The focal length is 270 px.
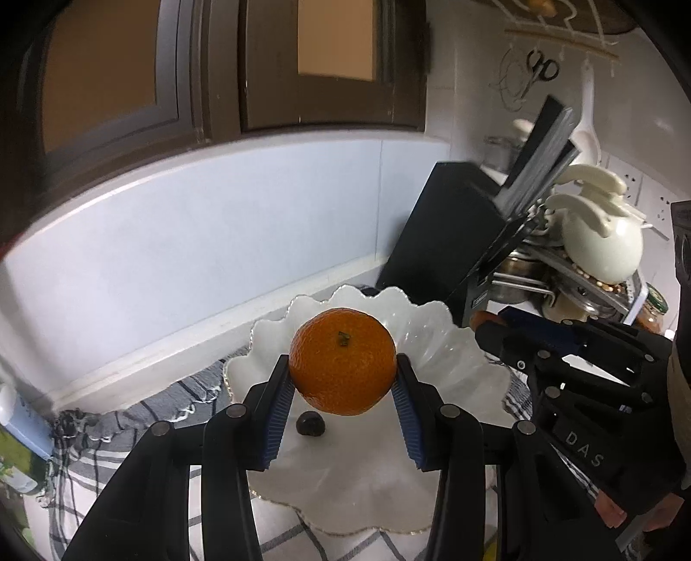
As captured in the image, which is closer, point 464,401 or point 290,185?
point 464,401

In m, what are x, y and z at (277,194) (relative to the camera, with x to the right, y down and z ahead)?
(-0.074, -0.113, 0.283)

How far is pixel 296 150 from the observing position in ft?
0.872

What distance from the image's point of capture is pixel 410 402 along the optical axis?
84 millimetres

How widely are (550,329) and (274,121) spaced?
1.189 ft

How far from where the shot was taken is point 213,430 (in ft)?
0.207

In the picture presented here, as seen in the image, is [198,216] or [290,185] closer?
[198,216]

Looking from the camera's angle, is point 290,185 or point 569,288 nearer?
point 290,185

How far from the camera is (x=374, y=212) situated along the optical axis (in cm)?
39.0

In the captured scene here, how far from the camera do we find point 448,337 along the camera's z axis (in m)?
0.299

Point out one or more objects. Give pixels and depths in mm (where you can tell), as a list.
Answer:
- bowl [458, 358]: 283 mm
- orange [342, 360]: 93 mm
- checked cloth [130, 436]
- small dark fruit [310, 430]: 233 mm

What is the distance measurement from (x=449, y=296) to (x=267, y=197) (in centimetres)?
24.8

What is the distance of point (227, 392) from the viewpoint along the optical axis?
0.925 feet

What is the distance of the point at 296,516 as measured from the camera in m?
0.177

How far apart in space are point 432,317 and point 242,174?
0.274m

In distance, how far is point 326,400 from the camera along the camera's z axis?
9.3 cm

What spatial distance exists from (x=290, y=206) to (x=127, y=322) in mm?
241

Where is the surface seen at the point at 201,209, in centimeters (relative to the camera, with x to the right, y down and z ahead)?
(-14.5, -8.6, 23.6)
